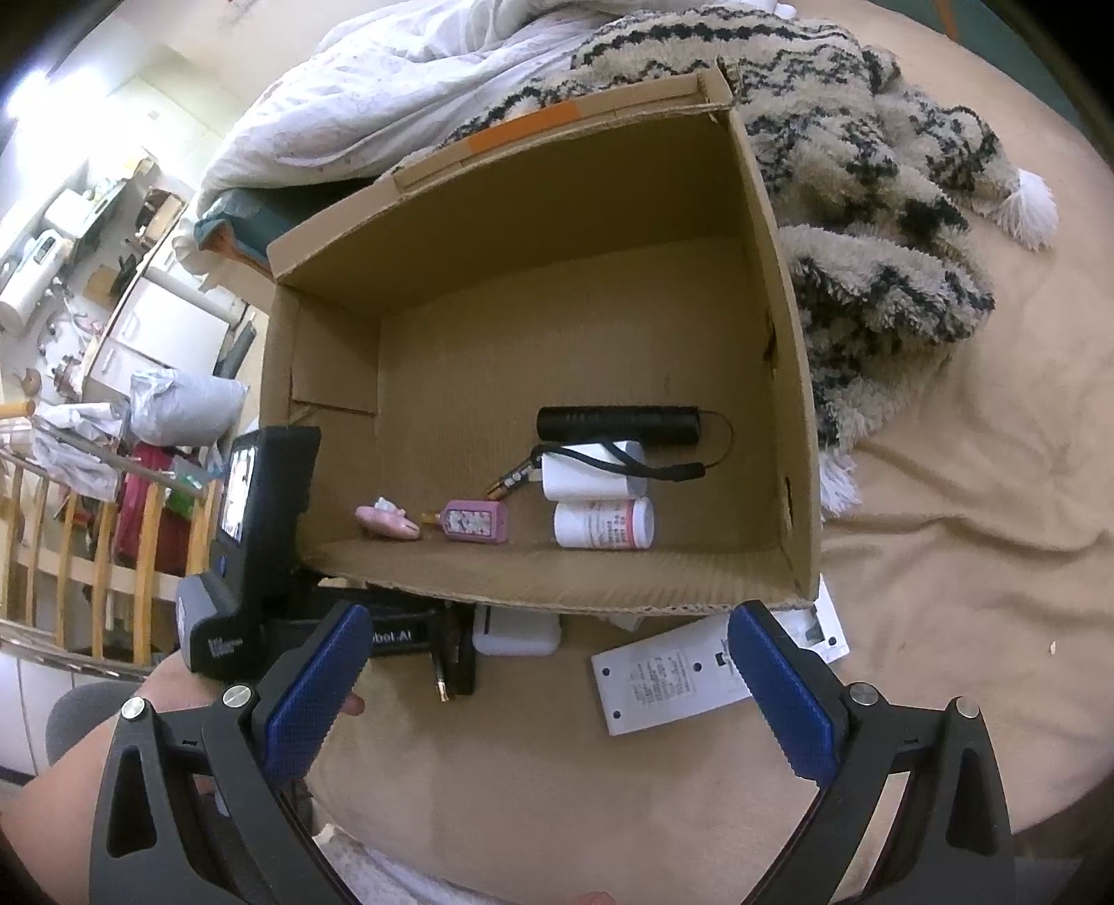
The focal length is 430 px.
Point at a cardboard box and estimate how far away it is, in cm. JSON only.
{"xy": [590, 249], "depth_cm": 23.1}
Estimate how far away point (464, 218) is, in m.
0.19
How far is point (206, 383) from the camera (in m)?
1.44
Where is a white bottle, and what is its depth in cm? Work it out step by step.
Pixel: (605, 523)
Endpoints: (554, 528), (654, 522)
Span in pixels = √((654 − 554)² + (528 − 522)²) = 100 px
Actual span ≈ 5.1 cm
Depth = focal length × actual span ÷ span in pixels = 430 × 5.1 ÷ 100 = 21.9 cm
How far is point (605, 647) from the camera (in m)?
0.21
